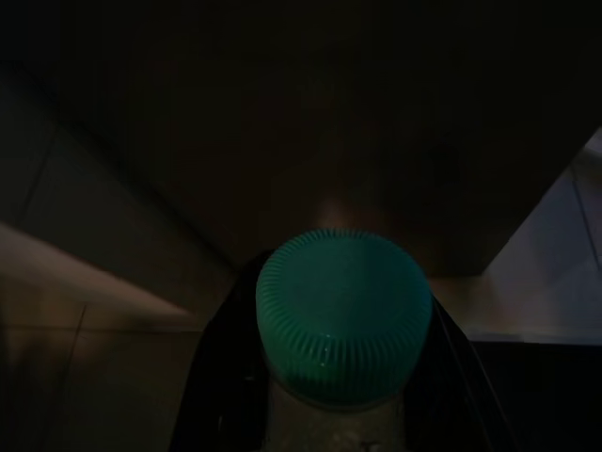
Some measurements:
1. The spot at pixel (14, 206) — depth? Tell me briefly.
About 36.5 centimetres from the camera.
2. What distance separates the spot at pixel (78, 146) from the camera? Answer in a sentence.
It's 41.7 centimetres away.
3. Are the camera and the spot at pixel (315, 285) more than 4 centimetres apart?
yes
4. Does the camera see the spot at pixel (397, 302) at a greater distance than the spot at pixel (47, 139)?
no
